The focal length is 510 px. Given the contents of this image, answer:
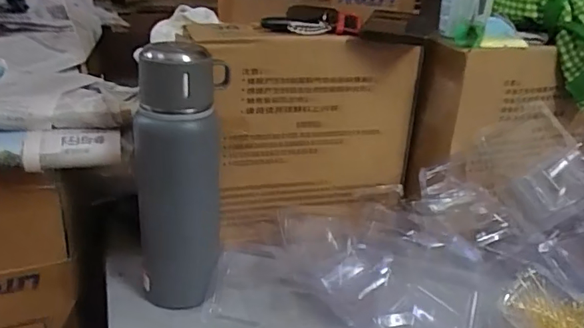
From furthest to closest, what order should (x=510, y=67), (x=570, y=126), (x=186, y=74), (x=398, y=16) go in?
1. (x=398, y=16)
2. (x=570, y=126)
3. (x=510, y=67)
4. (x=186, y=74)

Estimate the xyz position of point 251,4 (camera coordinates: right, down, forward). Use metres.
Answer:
(-0.070, -0.274, 0.880)

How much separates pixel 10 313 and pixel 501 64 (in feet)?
2.220

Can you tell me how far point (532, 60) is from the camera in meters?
0.616

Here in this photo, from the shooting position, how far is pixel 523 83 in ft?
2.057

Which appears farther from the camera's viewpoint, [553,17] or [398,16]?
[398,16]

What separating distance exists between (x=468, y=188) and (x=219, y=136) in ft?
1.056

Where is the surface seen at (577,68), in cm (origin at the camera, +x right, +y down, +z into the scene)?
(35.2, -11.8, 63.2)

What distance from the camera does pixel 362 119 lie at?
25.38 inches

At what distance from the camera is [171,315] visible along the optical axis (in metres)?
0.550

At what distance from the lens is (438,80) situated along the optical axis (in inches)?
24.96

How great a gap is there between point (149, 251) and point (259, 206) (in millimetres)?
145

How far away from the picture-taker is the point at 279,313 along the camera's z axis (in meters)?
0.562

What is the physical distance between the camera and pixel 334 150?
0.654 m

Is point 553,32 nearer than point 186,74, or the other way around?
point 186,74

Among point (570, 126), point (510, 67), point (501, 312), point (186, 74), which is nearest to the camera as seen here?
point (186, 74)

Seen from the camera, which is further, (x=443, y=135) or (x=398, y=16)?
(x=398, y=16)

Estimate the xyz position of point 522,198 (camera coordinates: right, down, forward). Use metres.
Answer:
(0.289, 0.043, 0.643)

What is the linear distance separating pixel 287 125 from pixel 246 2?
35.7cm

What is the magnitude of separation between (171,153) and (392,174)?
30.9 centimetres

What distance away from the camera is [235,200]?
2.112ft

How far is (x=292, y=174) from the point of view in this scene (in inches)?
25.70

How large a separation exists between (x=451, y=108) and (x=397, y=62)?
8.6 cm
